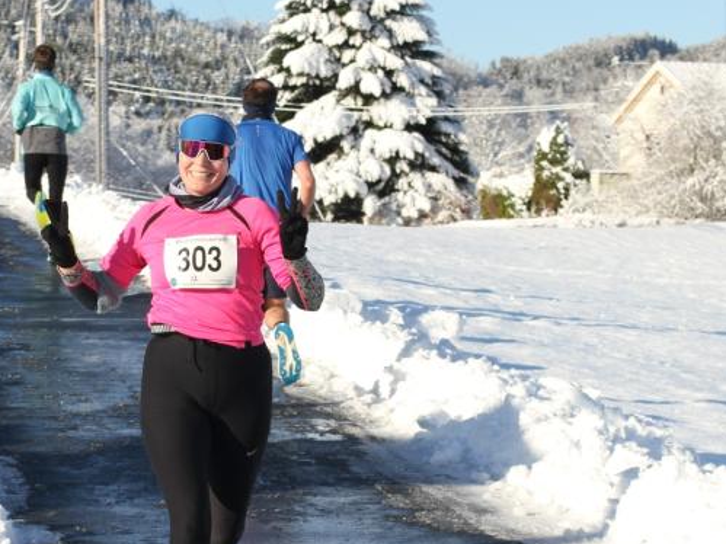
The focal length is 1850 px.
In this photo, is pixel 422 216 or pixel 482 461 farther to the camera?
pixel 422 216

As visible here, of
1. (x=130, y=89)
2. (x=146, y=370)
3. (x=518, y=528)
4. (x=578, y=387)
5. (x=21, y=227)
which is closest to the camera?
(x=146, y=370)

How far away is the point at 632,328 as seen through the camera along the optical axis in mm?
18085

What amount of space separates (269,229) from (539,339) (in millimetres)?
10301

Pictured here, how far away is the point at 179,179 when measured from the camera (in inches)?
238

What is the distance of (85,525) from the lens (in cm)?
780

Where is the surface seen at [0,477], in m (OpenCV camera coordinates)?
(-1.71, 0.97, 8.62)

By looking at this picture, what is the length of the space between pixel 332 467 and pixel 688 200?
44.1 metres

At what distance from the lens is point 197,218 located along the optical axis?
233 inches

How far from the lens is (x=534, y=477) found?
8.83 metres

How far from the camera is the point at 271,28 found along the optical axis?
55385 millimetres

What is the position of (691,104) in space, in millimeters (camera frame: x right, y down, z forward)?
(9326, -4772, 53515)

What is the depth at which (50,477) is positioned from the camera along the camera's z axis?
8.73 m

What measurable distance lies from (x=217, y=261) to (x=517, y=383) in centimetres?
502

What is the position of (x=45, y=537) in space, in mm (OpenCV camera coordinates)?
(-1306, 1095, 7541)

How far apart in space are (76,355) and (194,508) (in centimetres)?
707

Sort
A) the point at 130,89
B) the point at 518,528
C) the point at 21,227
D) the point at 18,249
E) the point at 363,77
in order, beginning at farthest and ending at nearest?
the point at 130,89 > the point at 363,77 > the point at 21,227 > the point at 18,249 > the point at 518,528

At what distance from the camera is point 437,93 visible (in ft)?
178

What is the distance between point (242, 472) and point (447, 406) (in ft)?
14.6

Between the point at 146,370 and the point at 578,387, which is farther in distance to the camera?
the point at 578,387

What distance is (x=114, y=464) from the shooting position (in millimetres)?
9112

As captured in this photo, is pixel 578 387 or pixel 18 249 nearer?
pixel 578 387

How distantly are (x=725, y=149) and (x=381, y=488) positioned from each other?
148 ft
